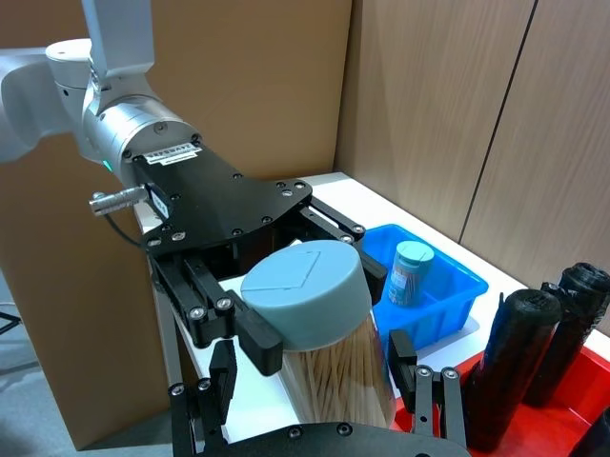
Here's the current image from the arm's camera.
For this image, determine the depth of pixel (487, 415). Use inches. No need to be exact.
13 in
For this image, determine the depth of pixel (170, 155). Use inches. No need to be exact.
9 in
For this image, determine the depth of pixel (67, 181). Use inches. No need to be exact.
25 in
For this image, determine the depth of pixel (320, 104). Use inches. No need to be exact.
34 in
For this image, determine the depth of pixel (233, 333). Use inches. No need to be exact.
6 in
